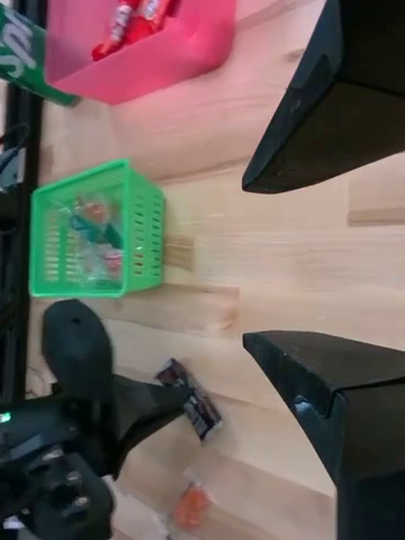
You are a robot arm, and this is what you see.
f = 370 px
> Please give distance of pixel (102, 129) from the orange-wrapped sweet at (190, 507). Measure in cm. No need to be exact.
About 39 centimeters.
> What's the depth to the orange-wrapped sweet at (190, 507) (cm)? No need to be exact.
About 30 centimeters.
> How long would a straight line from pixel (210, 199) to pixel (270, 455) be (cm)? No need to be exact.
About 20 centimeters.
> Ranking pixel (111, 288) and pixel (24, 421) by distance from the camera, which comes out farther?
Pixel (111, 288).
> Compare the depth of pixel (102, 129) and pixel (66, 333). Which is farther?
Pixel (102, 129).
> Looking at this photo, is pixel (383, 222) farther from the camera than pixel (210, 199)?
No.
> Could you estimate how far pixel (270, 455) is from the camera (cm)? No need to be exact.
About 26 centimeters.
